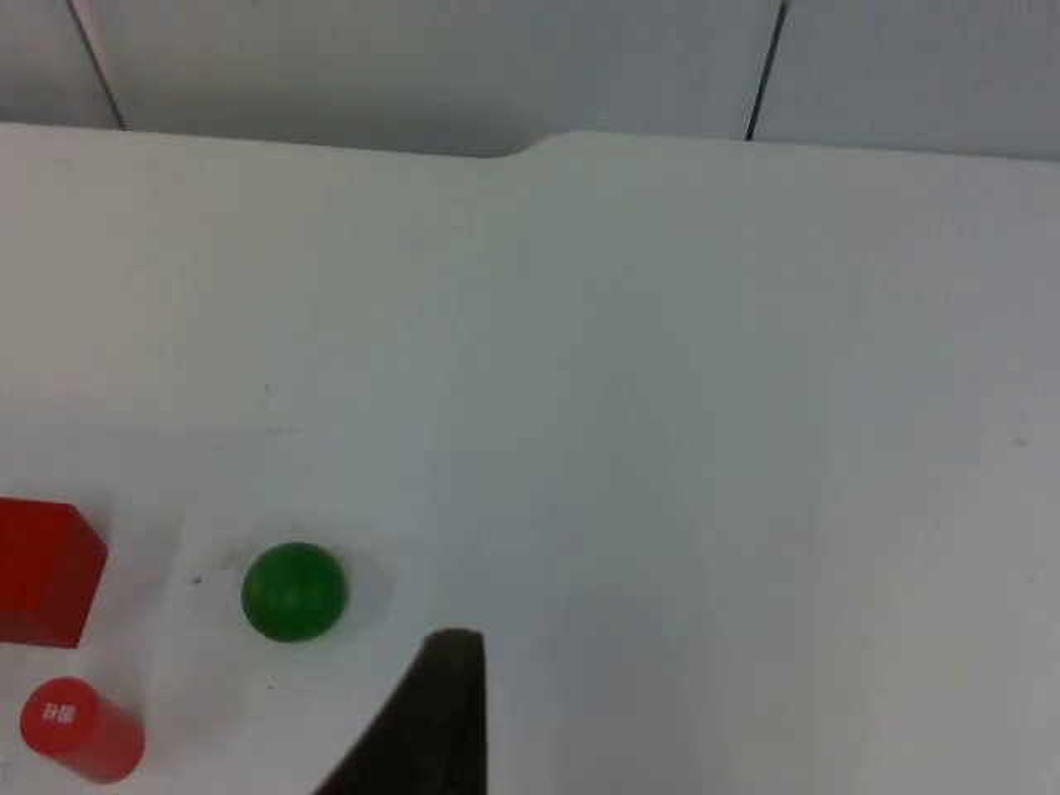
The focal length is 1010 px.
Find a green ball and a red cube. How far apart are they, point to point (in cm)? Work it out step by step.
Green ball: pixel (295, 590), depth ≈ 43.3 cm
Red cube: pixel (42, 572), depth ≈ 42.1 cm
Gap in the image plane ≈ 10.2 cm
Depth gap = 43.3 - 42.1 = 1.2 cm
Distance = √(gap in the image plane² + depth gap²) = √(10.2² + 1.2²) = 10.3 cm
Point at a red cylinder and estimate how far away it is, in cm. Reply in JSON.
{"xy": [75, 729], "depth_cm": 37.8}
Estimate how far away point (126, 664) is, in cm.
45.1
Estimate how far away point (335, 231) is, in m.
0.587
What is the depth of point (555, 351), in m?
0.545
